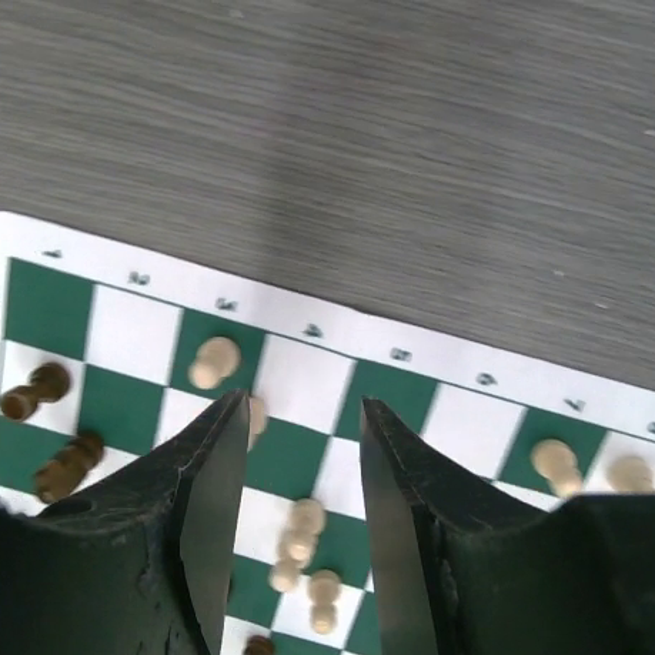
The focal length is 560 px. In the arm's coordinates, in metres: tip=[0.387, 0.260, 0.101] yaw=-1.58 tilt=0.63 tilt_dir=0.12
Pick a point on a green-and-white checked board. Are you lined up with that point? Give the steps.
Green-and-white checked board: at (120, 313)
Where the gripper would land if lowered straight down: (323, 336)
Offset right in the image: about -0.084 m
Offset up in the image: about 0.008 m
Image right, in the arm's axes = (cos(yaw), sin(yaw)) = (cos(-1.58), sin(-1.58)) = (-0.009, -1.000)
Image up, in the arm's axes = (-sin(yaw), cos(yaw)) = (1.000, -0.009)
Move = offset right * image right + offset up * image up = -0.084 * (-0.009, -1.000) + 0.008 * (1.000, -0.009) = (0.009, 0.084) m
Goal = tip + move = (0.387, 0.260) + (0.009, 0.084) = (0.396, 0.344) m
Length of the move = sqrt(0.009^2 + 0.084^2) = 0.084 m
Lined up (within 0.02 m)? 0.084 >= 0.02, so no
